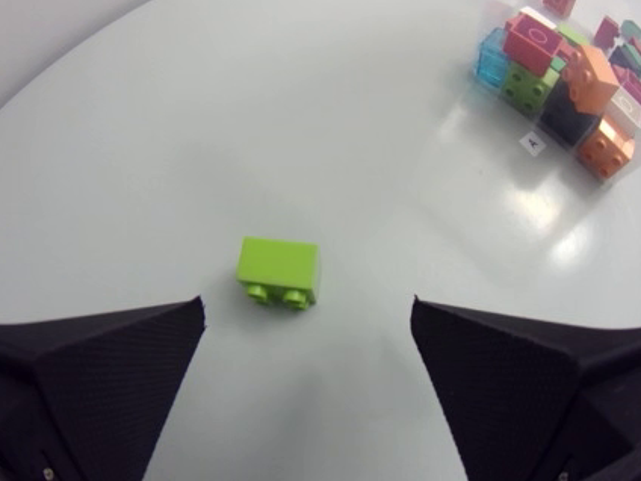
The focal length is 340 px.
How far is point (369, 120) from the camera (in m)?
0.202
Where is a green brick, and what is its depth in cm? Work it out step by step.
Pixel: (278, 274)
Edge pixels: (238, 268), (318, 278)
Size in the image = √((318 - 238)² + (278 - 268)²) = 81 px
Physical size ≈ 3.3 cm
Depth = focal length × physical size / size in the image = 340 × 3.3 / 81 = 13.9 cm
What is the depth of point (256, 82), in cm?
22.4
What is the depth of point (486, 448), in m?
0.062
